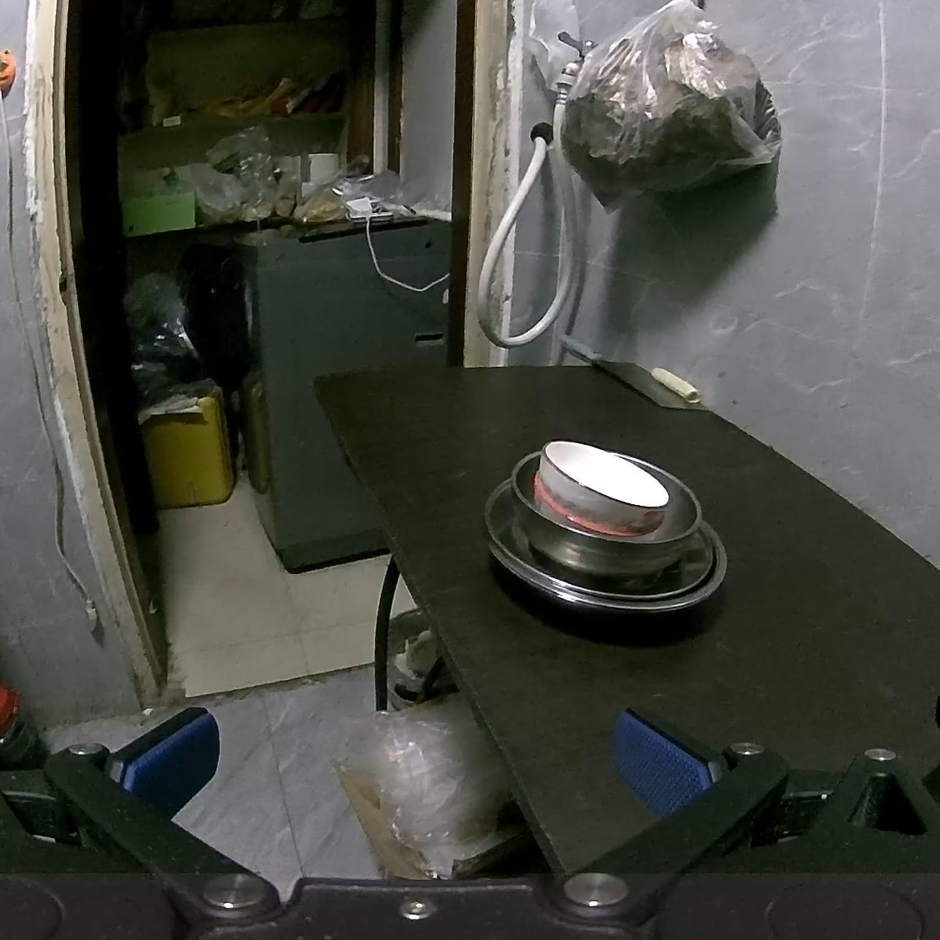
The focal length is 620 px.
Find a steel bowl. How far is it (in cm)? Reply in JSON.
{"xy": [581, 549], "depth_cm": 34.6}
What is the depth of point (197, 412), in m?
1.739
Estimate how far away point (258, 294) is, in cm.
121.3
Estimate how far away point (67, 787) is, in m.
0.077
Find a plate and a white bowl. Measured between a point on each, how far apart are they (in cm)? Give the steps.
Plate: pixel (690, 582), depth ≈ 35.3 cm
White bowl: pixel (599, 490), depth ≈ 35.0 cm
Difference in the image plane ≈ 8.2 cm
Depth difference = 35.3 - 35.0 = 0.3 cm
Total distance = √(difference in the image plane² + depth difference²) = √(8.2² + 0.3²) = 8.2 cm
